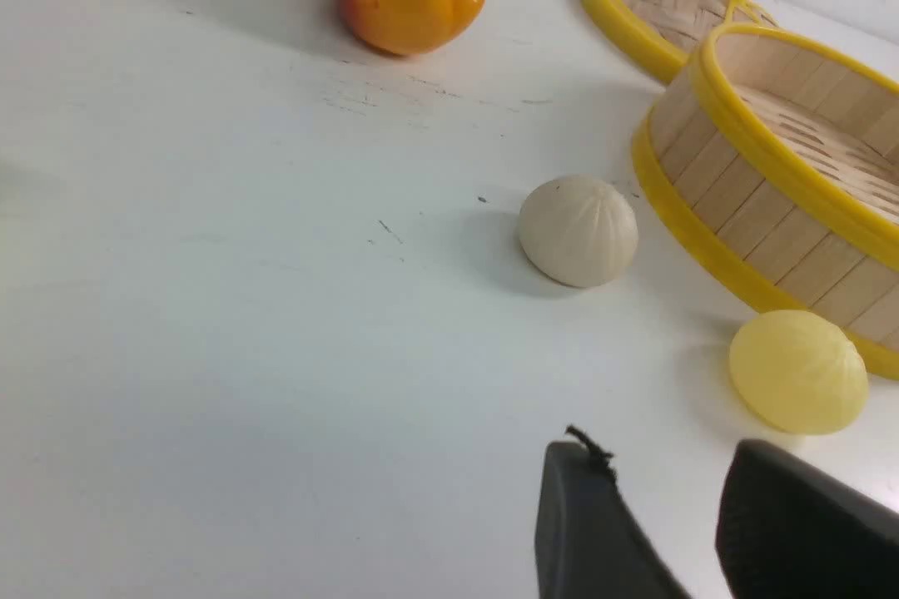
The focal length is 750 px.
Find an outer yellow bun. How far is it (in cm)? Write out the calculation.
Position in the image: (797, 367)
Edge pixels: (798, 311), (798, 433)
Size in the image = 433 - 311 = 122 px
Real size ≈ 5.0 cm
Depth = focal length × real size / size in the image = 750 × 5.0 / 122 = 30.7 cm
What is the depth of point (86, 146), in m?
0.282
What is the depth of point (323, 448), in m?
0.231
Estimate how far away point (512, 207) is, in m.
0.357
